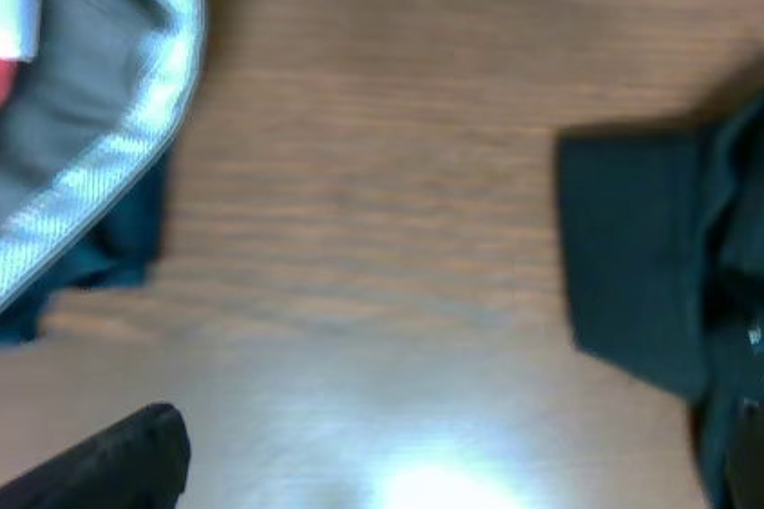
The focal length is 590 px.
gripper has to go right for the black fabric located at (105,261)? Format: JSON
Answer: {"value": false}
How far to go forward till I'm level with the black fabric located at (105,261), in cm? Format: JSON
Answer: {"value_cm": 16.2}
